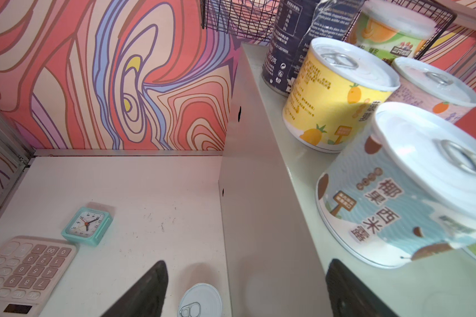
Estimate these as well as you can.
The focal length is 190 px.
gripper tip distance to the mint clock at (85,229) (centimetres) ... 44.3
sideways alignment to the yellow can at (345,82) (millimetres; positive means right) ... 70
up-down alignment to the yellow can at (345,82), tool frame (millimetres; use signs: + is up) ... 77
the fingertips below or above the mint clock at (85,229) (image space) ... below
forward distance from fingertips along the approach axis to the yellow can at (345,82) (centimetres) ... 7.9
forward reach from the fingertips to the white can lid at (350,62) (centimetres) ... 10.8
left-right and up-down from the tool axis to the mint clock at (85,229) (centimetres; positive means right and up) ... (-32.6, -19.4)
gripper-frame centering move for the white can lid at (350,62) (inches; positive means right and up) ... (3.4, 3.5)
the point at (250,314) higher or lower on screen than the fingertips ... lower
